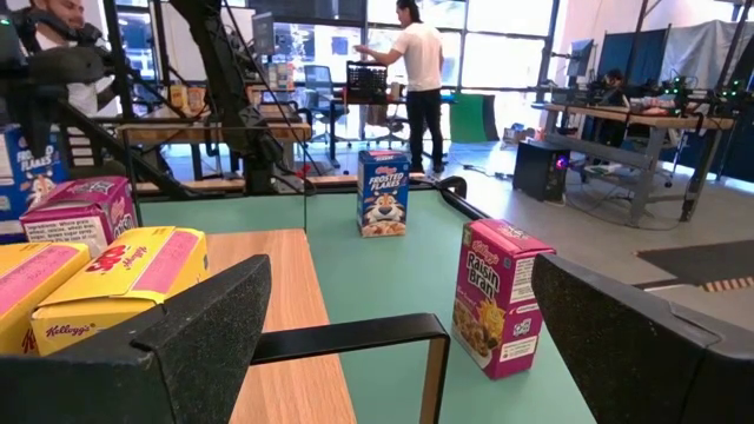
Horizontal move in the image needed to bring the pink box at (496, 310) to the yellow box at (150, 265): left.
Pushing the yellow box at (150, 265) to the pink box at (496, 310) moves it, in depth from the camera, farther
